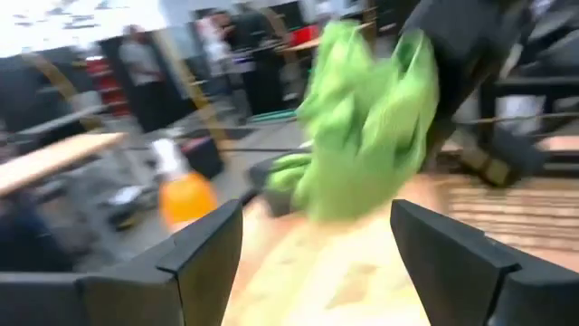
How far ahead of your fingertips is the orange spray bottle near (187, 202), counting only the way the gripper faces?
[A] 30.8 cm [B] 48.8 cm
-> A
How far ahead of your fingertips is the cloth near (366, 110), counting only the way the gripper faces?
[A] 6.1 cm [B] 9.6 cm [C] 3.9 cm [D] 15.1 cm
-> A
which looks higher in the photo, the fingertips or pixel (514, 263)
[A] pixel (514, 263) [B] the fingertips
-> B
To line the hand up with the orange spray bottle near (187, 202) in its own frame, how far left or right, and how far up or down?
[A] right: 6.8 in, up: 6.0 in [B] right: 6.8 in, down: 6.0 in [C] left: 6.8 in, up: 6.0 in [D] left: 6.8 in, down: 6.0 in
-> D
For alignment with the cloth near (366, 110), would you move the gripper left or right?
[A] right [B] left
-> A
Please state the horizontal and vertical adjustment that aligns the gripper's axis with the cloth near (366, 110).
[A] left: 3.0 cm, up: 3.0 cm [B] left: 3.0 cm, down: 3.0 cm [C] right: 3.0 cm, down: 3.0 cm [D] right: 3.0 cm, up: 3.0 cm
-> D
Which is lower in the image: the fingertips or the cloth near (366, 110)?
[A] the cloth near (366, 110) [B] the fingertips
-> B
